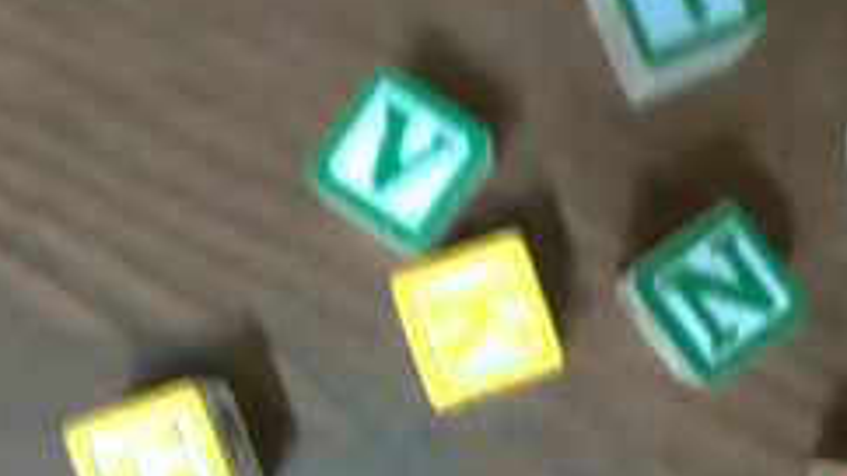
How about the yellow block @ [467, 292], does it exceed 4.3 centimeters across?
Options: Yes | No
No
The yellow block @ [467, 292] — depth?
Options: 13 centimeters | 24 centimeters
24 centimeters
